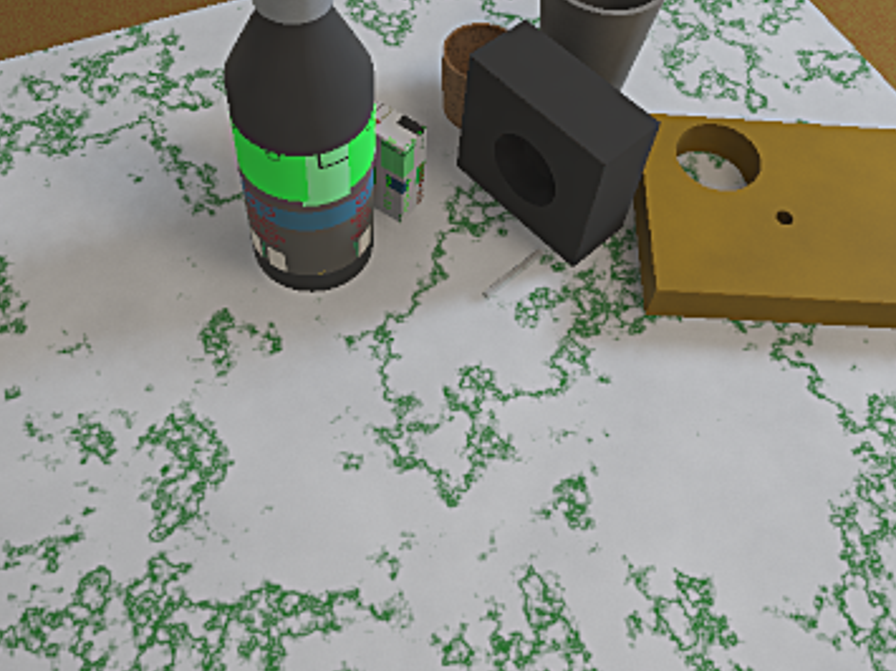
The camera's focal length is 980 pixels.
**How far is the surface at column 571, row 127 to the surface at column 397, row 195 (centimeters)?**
9.7

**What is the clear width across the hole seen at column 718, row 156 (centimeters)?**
4.5

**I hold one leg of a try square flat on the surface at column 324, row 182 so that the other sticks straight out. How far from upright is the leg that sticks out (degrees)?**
90

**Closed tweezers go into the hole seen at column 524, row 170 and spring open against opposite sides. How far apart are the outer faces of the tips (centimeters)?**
4.1

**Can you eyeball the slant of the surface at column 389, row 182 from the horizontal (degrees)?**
90

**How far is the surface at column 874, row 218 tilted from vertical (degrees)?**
90

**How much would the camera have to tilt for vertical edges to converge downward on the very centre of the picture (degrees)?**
29

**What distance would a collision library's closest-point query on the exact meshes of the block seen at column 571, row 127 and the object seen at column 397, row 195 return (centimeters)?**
3.0

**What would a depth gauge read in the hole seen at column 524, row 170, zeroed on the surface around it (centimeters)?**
1.9

